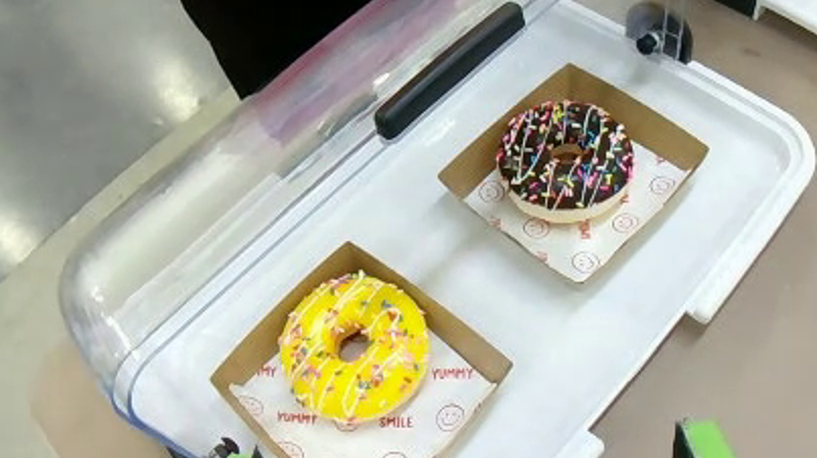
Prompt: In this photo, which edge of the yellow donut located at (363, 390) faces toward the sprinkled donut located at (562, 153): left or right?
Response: Right

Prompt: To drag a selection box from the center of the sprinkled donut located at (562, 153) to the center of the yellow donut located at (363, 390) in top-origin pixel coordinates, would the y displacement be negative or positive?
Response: Positive

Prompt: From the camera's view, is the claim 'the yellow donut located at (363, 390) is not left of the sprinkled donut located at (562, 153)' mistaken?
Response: Yes

